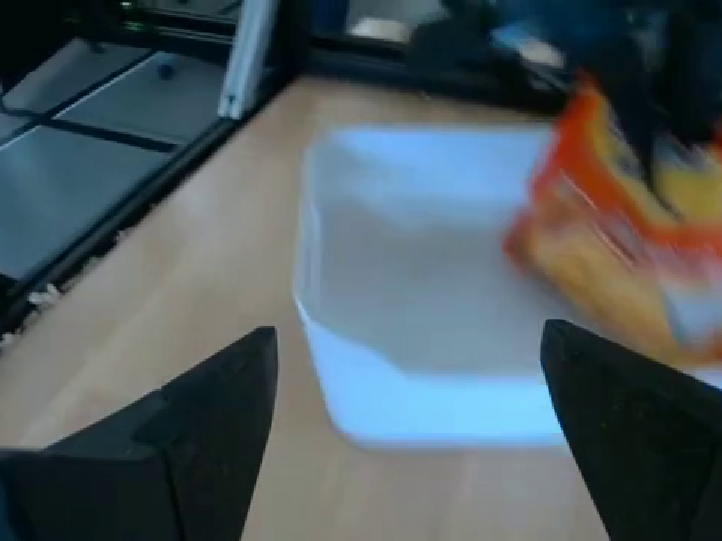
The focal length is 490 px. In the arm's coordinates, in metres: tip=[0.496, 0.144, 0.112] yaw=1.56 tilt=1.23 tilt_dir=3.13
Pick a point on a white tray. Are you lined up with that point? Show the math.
White tray: pixel (403, 293)
Where the gripper would land if lowered straight down: below the picture
Error right in the picture ≈ 0.016 m
Error up in the picture ≈ 0.134 m
Picture right, in the arm's axes = (cos(yaw), sin(yaw)) = (cos(1.56), sin(1.56)) = (0.011, 1.000)
Picture up, in the arm's axes = (-sin(yaw), cos(yaw)) = (-1.000, 0.011)
Move = error right × picture right + error up × picture up = 0.016 × (0.011, 1.000) + 0.134 × (-1.000, 0.011) = (-0.134, 0.017) m
New position = tip + move = (0.496, 0.144) + (-0.134, 0.017) = (0.362, 0.161) m
Distance to move = √((-0.134)² + 0.017²) = 0.135 m
Lined up (within 0.02 m)? 0.135 ≥ 0.02, so no
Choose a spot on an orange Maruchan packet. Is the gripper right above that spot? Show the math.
Orange Maruchan packet: pixel (652, 226)
Where the gripper would land if lowered straight down: below the picture
Error right in the picture ≈ 0.120 m
Error up in the picture ≈ 0.109 m
Picture right, in the arm's axes = (cos(yaw), sin(yaw)) = (cos(1.56), sin(1.56)) = (0.011, 1.000)
Picture up, in the arm's axes = (-sin(yaw), cos(yaw)) = (-1.000, 0.011)
Move = error right × picture right + error up × picture up = 0.120 × (0.011, 1.000) + 0.109 × (-1.000, 0.011) = (-0.108, 0.121) m
New position = tip + move = (0.496, 0.144) + (-0.108, 0.121) = (0.388, 0.265) m
Distance to move = √((-0.108)² + 0.121²) = 0.162 m
Lined up (within 0.02 m)? 0.162 ≥ 0.02, so no
